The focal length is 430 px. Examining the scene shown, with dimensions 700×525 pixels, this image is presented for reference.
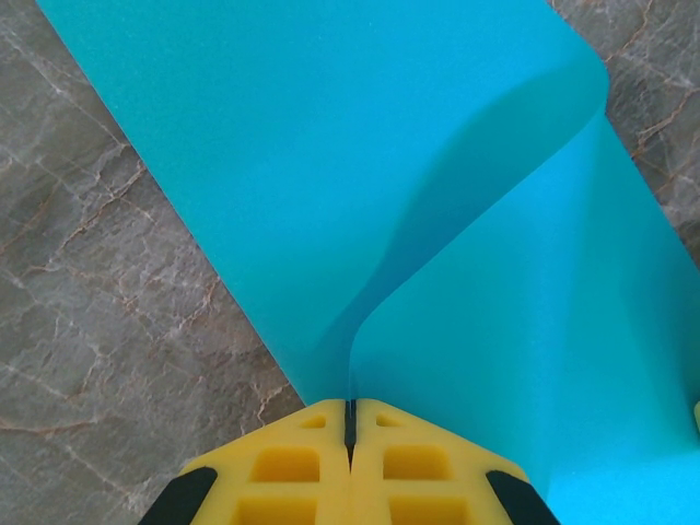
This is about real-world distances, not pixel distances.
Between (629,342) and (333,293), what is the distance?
0.070m

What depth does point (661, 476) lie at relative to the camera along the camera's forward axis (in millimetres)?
101

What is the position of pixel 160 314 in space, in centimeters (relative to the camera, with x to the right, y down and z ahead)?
(-4.1, 1.1, 9.5)

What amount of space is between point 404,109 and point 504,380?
0.066m

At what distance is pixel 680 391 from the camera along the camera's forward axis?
0.101 metres

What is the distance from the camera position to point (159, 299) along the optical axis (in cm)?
9.5

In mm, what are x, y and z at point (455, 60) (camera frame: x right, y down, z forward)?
(25, -46, 97)

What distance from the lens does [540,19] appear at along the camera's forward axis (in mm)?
98

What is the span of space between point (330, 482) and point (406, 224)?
56 millimetres

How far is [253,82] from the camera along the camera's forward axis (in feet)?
0.310

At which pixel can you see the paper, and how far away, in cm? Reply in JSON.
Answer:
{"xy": [328, 164], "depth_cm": 9.6}

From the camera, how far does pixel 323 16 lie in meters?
0.095

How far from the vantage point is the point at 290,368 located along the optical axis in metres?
0.096

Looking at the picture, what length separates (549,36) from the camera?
98 mm

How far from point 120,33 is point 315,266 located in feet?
0.217
